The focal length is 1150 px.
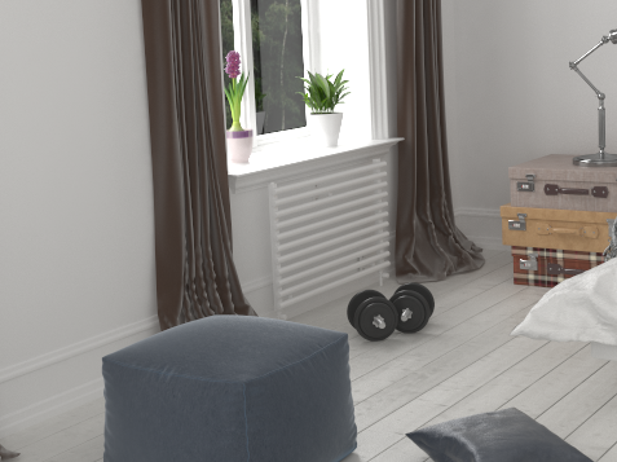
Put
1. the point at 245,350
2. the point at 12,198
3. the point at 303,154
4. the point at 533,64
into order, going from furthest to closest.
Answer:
the point at 533,64, the point at 303,154, the point at 12,198, the point at 245,350

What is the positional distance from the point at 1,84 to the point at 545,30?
3136mm

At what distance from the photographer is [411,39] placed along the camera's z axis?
5.47 m

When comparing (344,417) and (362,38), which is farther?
(362,38)

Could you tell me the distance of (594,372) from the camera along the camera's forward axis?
4.04 m

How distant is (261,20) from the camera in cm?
527

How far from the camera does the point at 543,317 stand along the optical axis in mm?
3450

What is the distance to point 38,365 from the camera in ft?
12.5

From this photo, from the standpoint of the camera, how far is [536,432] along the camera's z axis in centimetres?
318

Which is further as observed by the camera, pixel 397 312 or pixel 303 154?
pixel 303 154

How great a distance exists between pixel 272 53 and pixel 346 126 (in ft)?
1.75

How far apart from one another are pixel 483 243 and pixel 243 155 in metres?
1.86

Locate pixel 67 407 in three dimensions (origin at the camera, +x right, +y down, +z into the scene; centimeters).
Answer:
(-81, 59, 391)

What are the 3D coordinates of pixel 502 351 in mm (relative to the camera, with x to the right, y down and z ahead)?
(731, 451, 4338)

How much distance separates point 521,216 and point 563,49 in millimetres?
1032

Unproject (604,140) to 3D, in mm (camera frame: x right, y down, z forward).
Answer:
(1360, -416, 5224)

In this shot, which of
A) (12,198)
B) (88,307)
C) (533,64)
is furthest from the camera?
(533,64)

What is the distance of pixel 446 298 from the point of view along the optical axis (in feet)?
17.0

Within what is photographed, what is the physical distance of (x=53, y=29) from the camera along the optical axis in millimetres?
3757

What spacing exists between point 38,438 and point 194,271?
915mm

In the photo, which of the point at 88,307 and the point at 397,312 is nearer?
the point at 88,307

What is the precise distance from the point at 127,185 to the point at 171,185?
0.55 feet

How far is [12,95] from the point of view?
3.64m
